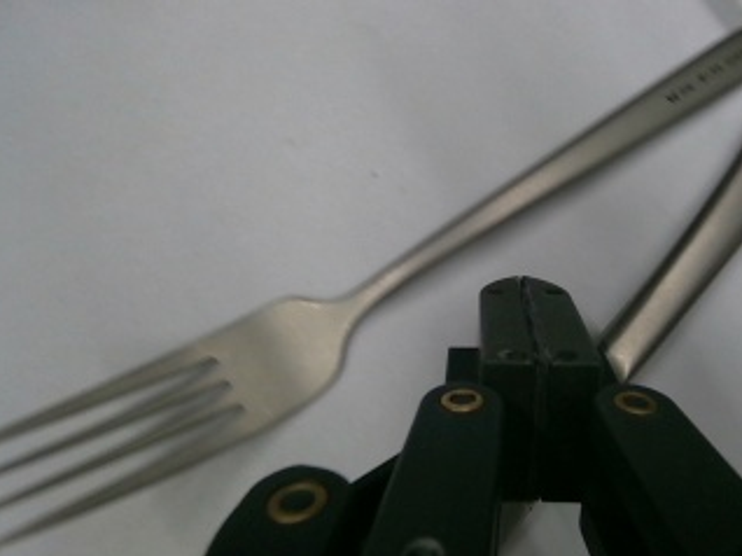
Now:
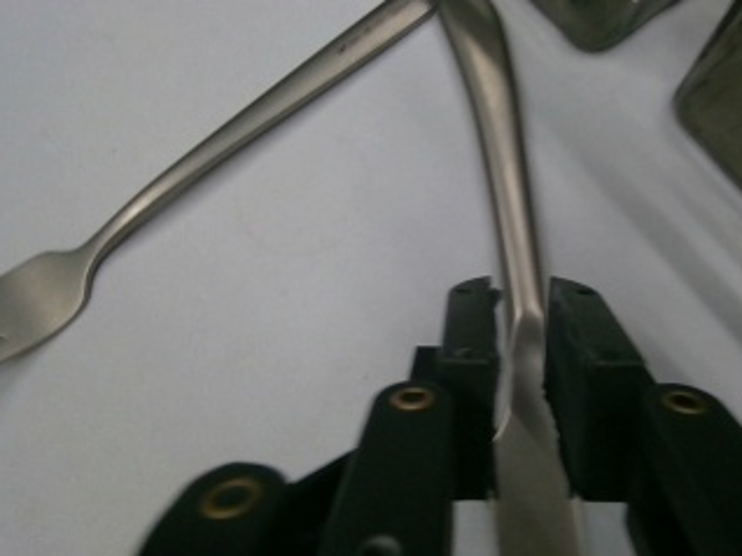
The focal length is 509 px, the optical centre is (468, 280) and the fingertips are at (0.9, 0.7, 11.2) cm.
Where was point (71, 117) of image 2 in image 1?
[324, 125]
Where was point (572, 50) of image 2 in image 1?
out of view
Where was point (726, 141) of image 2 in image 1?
out of view
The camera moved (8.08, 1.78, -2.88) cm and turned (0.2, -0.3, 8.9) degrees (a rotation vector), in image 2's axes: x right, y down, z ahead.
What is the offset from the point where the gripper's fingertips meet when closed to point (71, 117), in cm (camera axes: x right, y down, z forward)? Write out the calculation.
Match in image 1: (324, 125)
Lens distortion: small
Without the rotation = (324, 125) rotated by (-0.2, 0.3, -8.9) degrees = (305, 151)
Shift in x = 305 - 71 = 234 px
Pixels from centre = 305 - 468 = -163 px
Depth = (focal length × move right - pixels from centre × move ahead) / shift = (509 × 8.08 - (-163) × (-2.88)) / 234 = (4112.72 - 469.44) / 234 = 3643.28 / 234 = 15.6 cm
Right of the camera = (x - centre x) × depth / focal length = (71 - 468) × 15.6 / 509 = -12.2 cm
Down from the camera = (y - centre y) × depth / focal length = (117 - 280) × 15.6 / 509 = -5.0 cm
From the fingertips = (right, down, depth) - fingertips = (-12.2, -5.0, 15.6) - (0.9, 0.7, 11.2) = (-13.1, -5.7, 4.4) cm
If I closed now, would that point be between the fingertips? no
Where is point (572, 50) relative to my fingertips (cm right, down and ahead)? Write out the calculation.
Match in image 1: out of view, so can't triangulate
Depth by eye ≈ 15.7 cm
Right of the camera = (x - centre x) × depth / focal length = (572 - 468) × 15.7 / 509 = 3.2 cm
Down from the camera = (y - centre y) × depth / focal length = (50 - 280) × 15.7 / 509 = -7.1 cm
From the fingertips = (right, down, depth) - fingertips = (3.2, -7.1, 15.7) - (0.9, 0.7, 11.2) = (2.3, -7.8, 4.5) cm
If I closed now, would that point be between the fingertips? no
